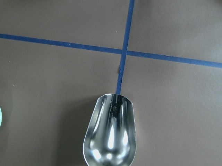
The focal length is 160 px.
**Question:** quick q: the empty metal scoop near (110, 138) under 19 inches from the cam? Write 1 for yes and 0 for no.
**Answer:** 1

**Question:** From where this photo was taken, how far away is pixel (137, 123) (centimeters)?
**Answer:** 33.2 centimeters

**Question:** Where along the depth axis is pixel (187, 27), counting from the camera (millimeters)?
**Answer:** 331 millimeters

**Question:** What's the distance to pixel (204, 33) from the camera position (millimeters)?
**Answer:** 329 millimeters

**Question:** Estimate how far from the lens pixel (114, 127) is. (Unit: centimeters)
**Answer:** 31.2 centimeters

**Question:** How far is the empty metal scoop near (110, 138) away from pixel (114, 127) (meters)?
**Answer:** 0.023 meters

